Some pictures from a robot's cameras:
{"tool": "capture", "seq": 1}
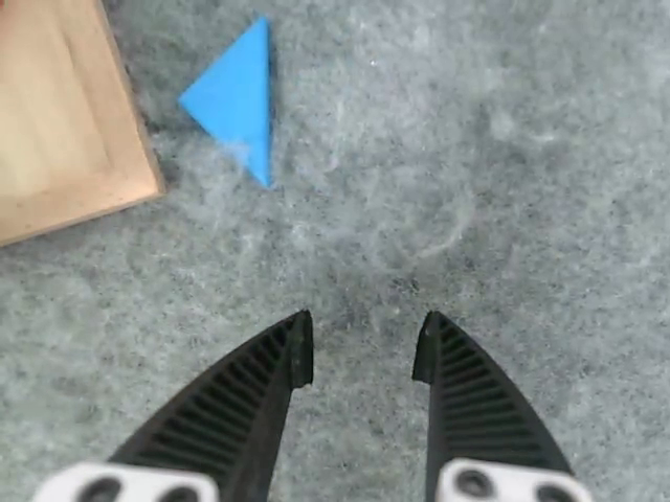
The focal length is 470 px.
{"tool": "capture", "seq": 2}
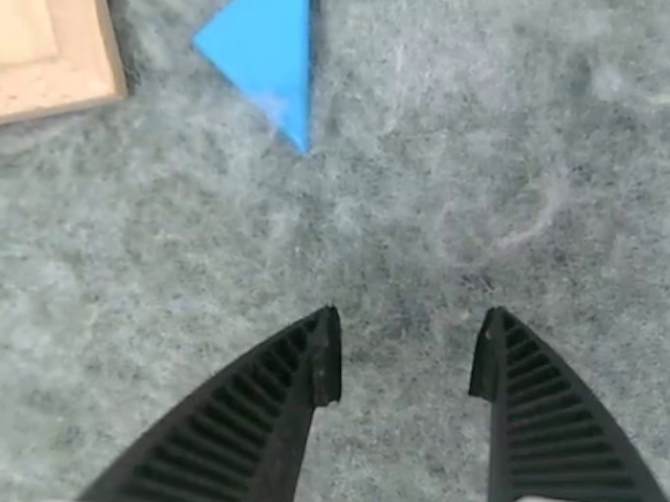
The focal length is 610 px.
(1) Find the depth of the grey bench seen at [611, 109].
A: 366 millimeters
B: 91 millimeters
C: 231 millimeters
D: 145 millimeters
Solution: D
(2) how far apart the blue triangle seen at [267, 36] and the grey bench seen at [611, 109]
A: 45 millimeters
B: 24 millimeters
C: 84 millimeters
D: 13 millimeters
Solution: C
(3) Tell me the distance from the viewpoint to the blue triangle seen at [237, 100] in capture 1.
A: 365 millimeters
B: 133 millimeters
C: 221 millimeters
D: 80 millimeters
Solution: B
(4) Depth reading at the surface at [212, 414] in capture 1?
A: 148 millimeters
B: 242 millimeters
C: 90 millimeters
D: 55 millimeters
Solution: C
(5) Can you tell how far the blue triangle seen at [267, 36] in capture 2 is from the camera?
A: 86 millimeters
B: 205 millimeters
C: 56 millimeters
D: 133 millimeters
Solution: D
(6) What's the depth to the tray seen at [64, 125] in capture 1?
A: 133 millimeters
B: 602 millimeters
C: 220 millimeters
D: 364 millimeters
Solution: A
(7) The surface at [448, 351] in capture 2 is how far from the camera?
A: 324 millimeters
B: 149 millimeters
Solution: B
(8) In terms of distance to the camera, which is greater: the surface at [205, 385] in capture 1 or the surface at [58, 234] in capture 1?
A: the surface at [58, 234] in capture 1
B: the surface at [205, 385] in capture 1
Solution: A
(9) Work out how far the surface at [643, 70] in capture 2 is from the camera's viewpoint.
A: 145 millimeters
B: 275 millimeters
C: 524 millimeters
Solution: A
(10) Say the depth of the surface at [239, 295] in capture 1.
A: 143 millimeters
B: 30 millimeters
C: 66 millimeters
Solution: A
